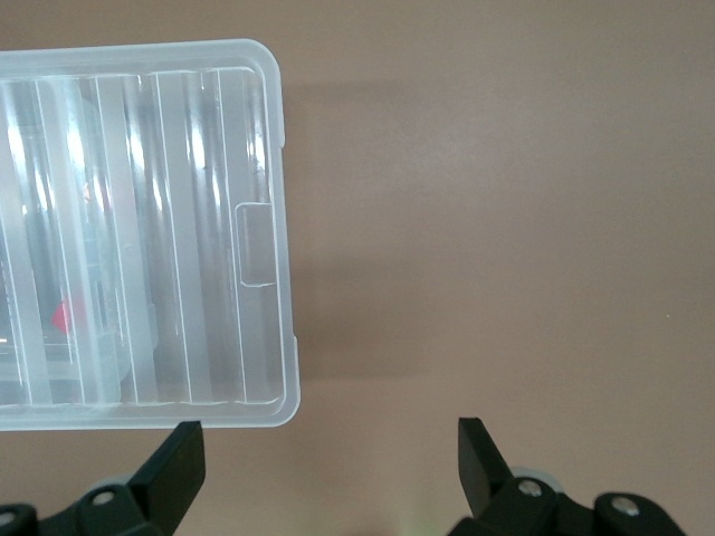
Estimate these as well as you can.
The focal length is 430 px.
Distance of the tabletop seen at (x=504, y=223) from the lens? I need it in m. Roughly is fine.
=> Around 0.60 metres
